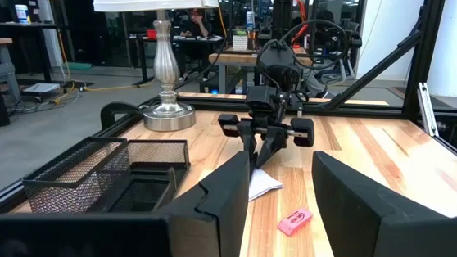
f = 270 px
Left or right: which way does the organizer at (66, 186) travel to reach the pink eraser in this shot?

right

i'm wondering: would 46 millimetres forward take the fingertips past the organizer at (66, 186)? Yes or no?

No

